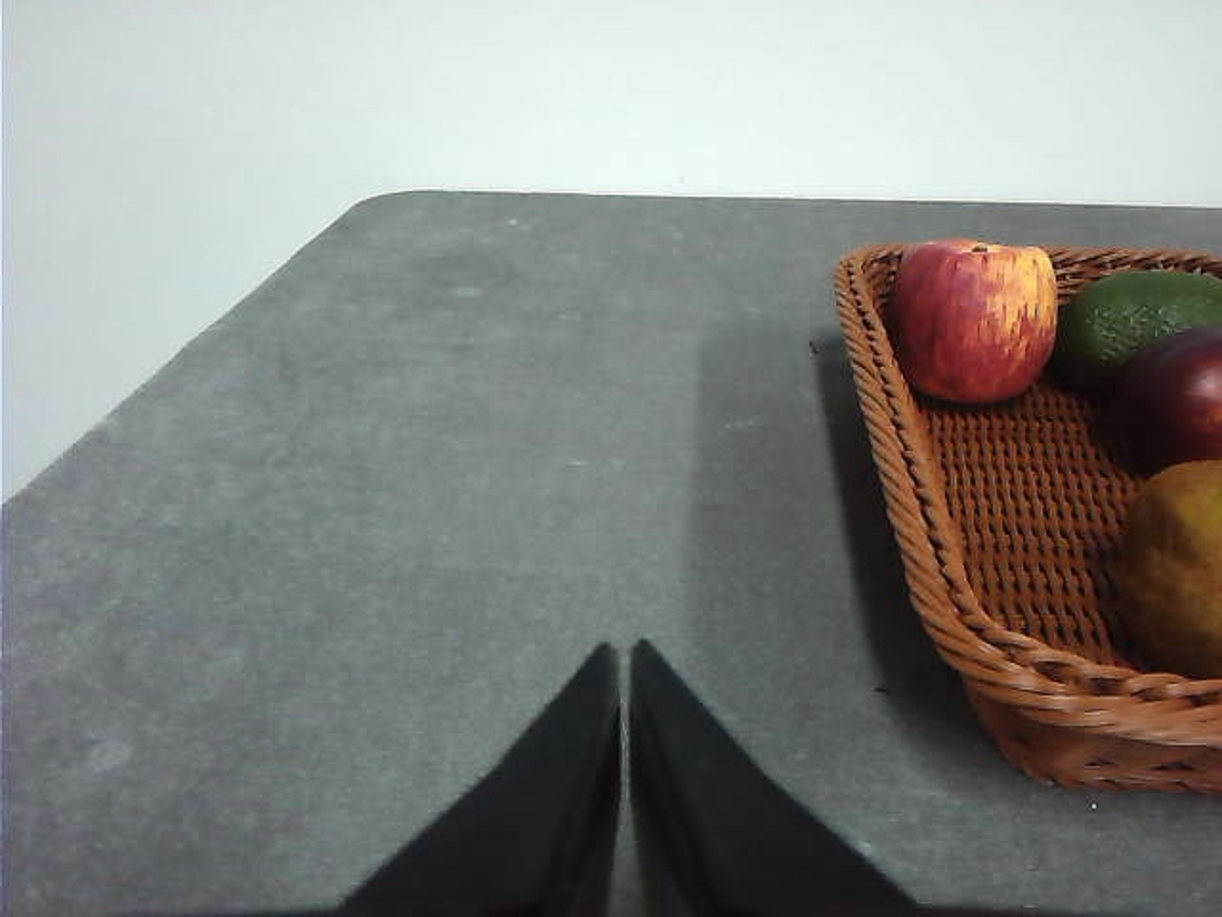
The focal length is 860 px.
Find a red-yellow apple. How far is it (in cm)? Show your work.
Pixel: (974, 304)
Endpoints: (971, 239), (971, 402)
Apparent size = 402 - 239 = 163 px
Real size ≈ 6.9 cm
Distance from the camera = focal length * real size / apparent size = 860 * 6.9 / 163 = 36.4 cm
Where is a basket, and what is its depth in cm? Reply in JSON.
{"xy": [1007, 495], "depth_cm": 33.4}
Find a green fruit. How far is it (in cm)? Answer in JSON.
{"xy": [1127, 310], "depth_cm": 36.9}
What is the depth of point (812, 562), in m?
0.32
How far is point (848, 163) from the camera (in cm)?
68.5
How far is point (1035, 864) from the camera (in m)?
0.22
